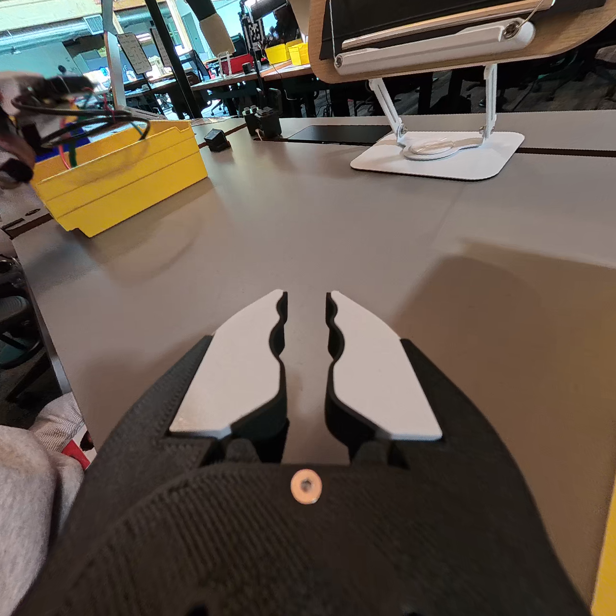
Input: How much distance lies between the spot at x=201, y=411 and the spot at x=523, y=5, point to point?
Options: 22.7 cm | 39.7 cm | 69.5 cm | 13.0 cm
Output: 39.7 cm
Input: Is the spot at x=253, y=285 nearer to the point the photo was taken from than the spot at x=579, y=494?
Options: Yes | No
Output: No
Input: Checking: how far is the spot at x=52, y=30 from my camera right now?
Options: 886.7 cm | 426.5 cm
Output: 426.5 cm
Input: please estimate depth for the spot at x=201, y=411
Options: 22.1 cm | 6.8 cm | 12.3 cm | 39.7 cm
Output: 6.8 cm
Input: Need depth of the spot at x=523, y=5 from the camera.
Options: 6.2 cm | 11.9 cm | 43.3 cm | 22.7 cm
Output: 22.7 cm
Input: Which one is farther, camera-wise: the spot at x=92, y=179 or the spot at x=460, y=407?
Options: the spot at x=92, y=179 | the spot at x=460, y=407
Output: the spot at x=92, y=179
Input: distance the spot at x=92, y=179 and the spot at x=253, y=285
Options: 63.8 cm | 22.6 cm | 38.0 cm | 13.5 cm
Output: 38.0 cm
